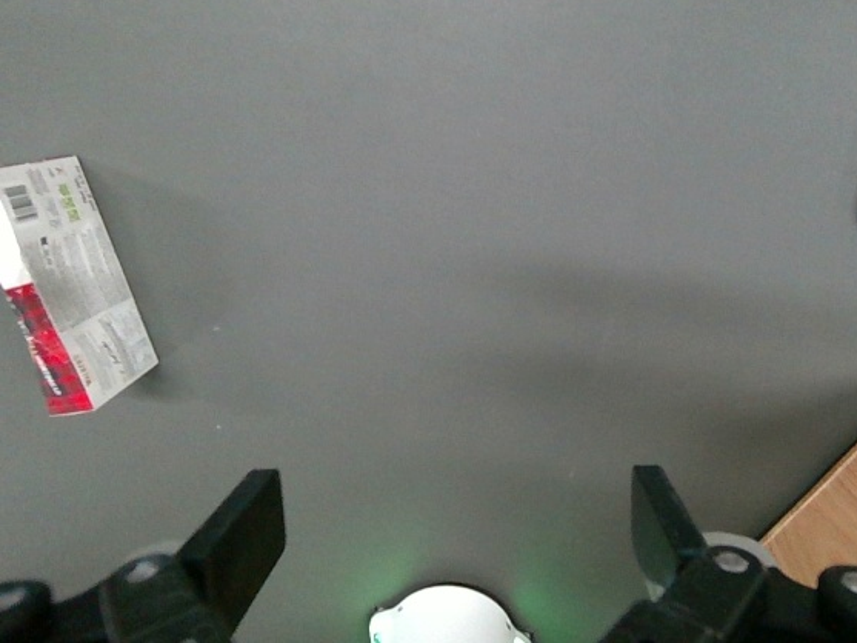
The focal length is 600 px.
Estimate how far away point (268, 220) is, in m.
0.557
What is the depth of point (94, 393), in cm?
51.7
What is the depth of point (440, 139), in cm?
52.7
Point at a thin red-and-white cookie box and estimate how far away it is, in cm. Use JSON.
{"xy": [63, 280], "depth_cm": 50.8}
